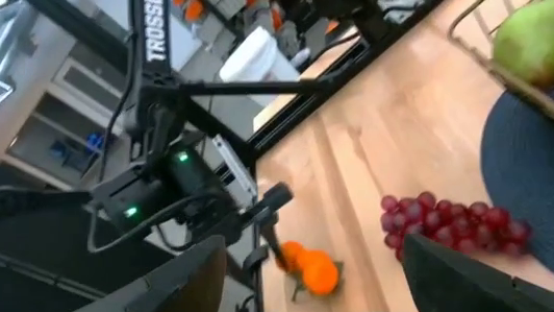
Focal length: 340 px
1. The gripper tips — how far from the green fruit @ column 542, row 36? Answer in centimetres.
30.2 cm in a straight line.
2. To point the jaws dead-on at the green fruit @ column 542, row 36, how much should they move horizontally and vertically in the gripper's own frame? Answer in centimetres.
Shift 20.5 cm right and 7.8 cm up.
